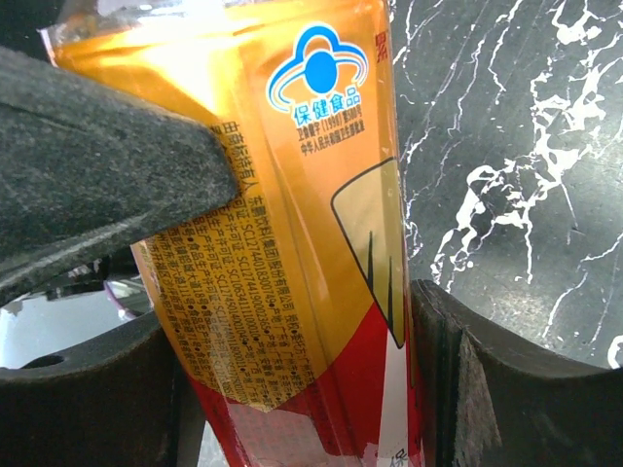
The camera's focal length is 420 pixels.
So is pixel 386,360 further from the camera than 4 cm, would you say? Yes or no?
Yes
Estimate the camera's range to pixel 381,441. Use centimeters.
Roughly 9.8 cm.
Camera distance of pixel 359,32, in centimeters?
6.6 cm, roughly.
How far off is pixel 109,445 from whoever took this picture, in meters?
Pixel 109,445 sits about 0.070 m away.
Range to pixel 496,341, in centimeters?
Estimated at 8.5 cm.
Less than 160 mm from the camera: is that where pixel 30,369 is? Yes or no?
Yes
